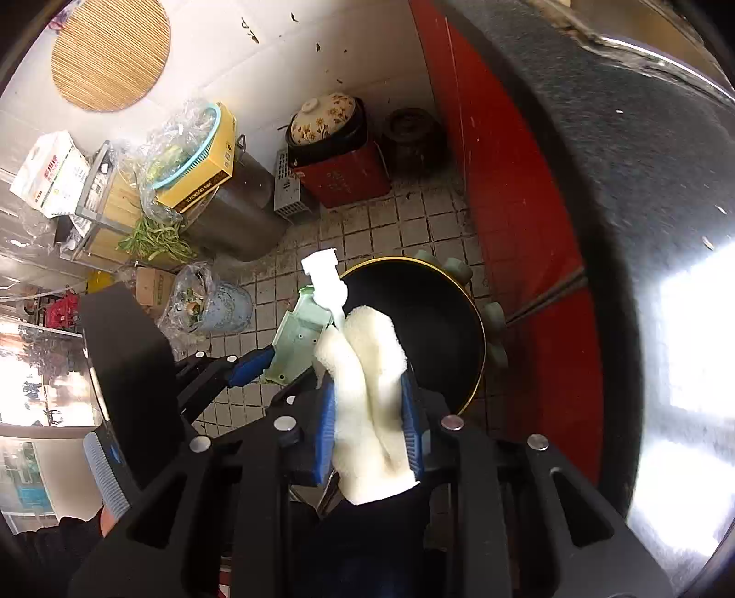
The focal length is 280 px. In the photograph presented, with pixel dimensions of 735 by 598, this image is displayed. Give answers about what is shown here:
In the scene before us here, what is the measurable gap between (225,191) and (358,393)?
860mm

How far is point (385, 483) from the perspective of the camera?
0.100 metres

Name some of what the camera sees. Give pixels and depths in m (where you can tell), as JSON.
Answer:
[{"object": "handle", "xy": [324, 281]}, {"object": "shell", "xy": [299, 341], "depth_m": 0.211}, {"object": "sponge", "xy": [372, 396], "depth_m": 0.106}]

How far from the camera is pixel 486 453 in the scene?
64 millimetres

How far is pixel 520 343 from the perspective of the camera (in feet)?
1.333

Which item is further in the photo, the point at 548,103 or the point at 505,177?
the point at 505,177

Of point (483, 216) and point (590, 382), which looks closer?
point (590, 382)

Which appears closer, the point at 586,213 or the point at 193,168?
the point at 586,213

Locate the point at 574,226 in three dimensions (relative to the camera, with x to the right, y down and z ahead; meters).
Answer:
(0.086, -0.031, 0.092)

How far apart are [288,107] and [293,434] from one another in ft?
3.304

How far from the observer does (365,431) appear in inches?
4.06

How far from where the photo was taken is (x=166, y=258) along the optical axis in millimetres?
837

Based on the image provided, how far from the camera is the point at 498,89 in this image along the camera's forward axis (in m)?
0.197

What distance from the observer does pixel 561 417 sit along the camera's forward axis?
8.86 inches

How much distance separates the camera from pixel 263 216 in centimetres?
93.7

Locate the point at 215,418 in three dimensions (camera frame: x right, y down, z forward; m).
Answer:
(-0.691, 0.529, 1.050)

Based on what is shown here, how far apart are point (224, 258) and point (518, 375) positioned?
1218 mm

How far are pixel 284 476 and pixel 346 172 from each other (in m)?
0.875
